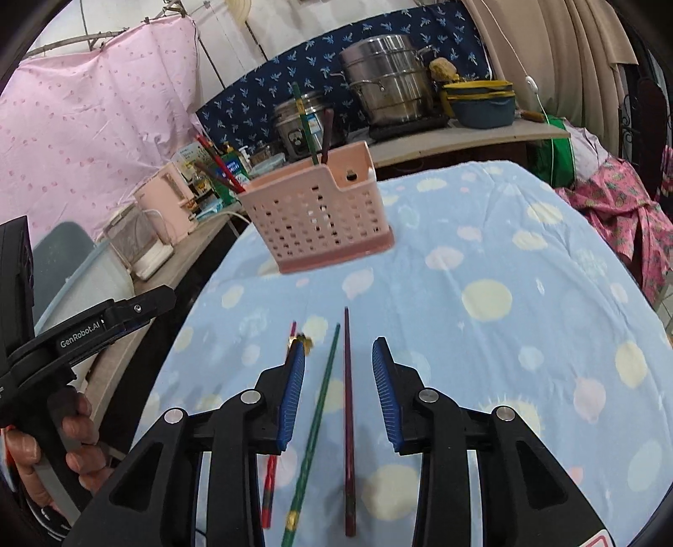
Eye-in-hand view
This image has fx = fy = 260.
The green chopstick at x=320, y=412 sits 21.8 centimeters from the camera.
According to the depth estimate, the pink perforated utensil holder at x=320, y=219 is 33.9 centimeters from the camera.
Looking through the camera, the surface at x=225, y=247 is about 82.6 centimeters away.
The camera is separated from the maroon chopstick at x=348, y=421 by 20.3 centimeters.
